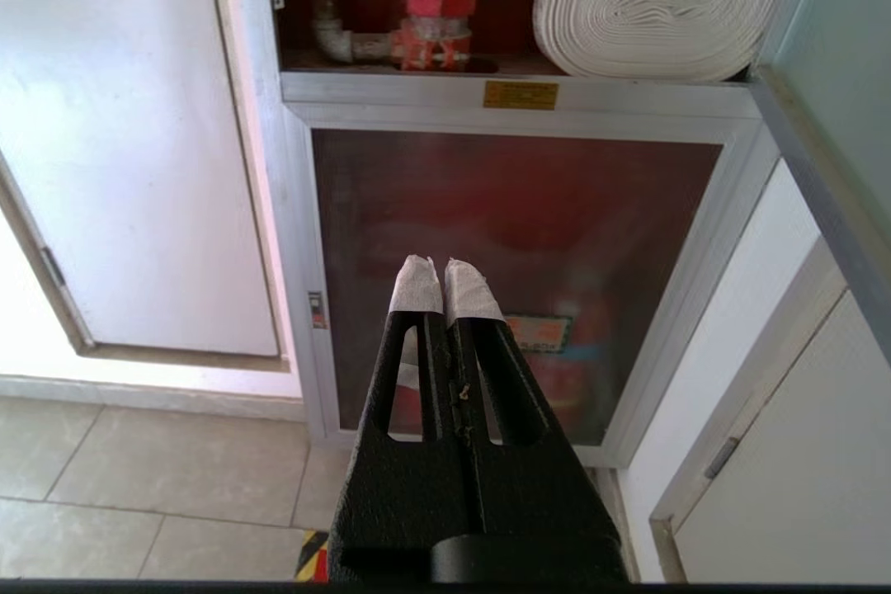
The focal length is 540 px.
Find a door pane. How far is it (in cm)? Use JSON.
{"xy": [563, 211], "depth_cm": 79.8}
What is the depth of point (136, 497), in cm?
130.0
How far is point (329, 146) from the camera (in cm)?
76.8
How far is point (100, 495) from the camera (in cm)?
130.3
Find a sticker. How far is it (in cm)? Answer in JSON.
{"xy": [508, 93], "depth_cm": 69.6}
